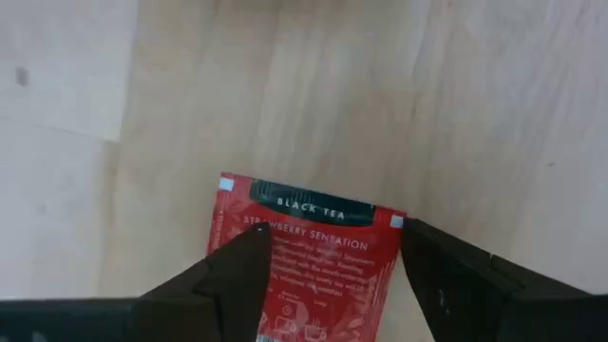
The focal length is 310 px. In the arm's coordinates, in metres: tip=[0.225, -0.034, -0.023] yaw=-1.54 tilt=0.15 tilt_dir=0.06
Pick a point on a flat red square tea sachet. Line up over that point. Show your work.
Flat red square tea sachet: pixel (304, 257)
Spot straight below the gripper: (335, 228)
Error right in the picture: about -0.011 m
Error up in the picture: about -0.006 m
Picture right, in the arm's axes = (cos(yaw), sin(yaw)) = (cos(-1.54), sin(-1.54)) = (0.031, -1.000)
Picture up, in the arm's axes = (-sin(yaw), cos(yaw)) = (1.000, 0.031)
Move = error right * picture right + error up * picture up = -0.011 * (0.031, -1.000) + (-0.006) * (1.000, 0.031) = (-0.006, 0.011) m
Goal = tip + move = (0.225, -0.034) + (-0.006, 0.011) = (0.219, -0.023) m
Length of the move = sqrt((-0.006)^2 + 0.011^2) = 0.013 m
Lined up to begin with (within 0.02 m)? 0.013 < 0.02, so yes
